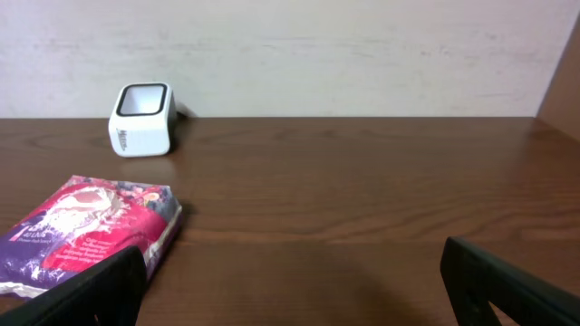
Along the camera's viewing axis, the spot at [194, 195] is 39.1 cm out.
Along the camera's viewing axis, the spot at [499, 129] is 56.8 cm out.
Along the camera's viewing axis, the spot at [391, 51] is 55.3 cm out.
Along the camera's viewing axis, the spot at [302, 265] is 29.3 cm out.
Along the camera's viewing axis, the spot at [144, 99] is 48.8 cm out.
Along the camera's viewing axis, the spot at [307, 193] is 39.3 cm out.
